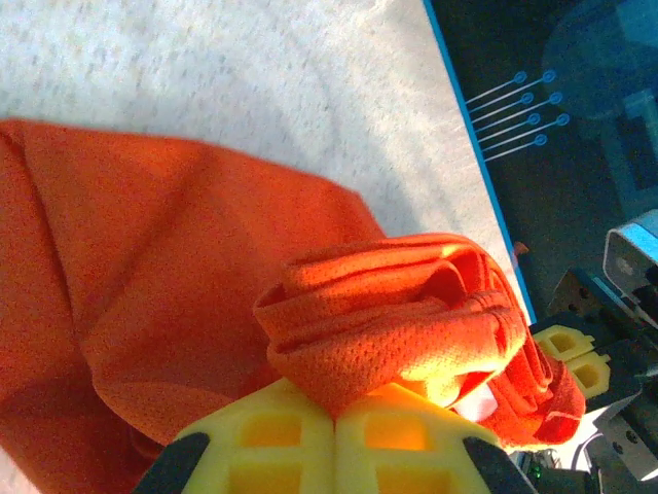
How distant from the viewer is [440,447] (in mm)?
61

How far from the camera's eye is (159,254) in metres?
0.19

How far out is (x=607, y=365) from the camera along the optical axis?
0.651ft

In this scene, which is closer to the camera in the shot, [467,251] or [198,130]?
[467,251]

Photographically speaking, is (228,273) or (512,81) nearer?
(228,273)

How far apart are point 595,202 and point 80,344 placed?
729 millimetres

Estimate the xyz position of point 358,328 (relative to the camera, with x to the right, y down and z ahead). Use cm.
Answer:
(0.6, 1.6, 7.6)

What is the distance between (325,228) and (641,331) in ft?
0.64

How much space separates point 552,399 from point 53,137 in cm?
25.3

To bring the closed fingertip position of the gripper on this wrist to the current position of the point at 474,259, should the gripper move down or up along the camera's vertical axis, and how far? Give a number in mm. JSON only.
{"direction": "up", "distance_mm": 31}

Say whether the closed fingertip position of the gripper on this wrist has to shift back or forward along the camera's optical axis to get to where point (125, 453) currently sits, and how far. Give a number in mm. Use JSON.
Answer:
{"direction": "forward", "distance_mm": 58}

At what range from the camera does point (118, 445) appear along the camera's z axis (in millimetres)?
150

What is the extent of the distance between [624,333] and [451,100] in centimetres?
51.5

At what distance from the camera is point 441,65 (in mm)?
643

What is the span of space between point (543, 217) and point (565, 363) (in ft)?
1.84

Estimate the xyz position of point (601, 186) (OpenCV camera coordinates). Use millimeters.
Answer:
(437, -95, 634)

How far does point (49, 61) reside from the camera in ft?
0.59

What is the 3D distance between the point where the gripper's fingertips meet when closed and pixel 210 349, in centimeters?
10.1

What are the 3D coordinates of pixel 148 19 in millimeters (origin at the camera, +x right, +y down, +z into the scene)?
(-103, -130, 227)

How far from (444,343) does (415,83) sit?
519mm

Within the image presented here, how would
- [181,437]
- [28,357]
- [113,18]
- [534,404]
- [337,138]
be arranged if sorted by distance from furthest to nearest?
[337,138] > [113,18] > [534,404] > [28,357] > [181,437]

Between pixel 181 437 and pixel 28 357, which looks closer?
pixel 181 437

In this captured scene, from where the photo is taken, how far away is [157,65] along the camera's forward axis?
0.22 metres

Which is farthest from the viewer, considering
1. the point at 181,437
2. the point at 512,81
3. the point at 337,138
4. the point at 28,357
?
the point at 512,81

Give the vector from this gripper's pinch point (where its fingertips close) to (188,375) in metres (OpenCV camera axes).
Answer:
(-0.059, 0.019, 0.071)

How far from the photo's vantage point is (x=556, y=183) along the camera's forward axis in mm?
670

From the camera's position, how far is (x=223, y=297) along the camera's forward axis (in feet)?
0.65
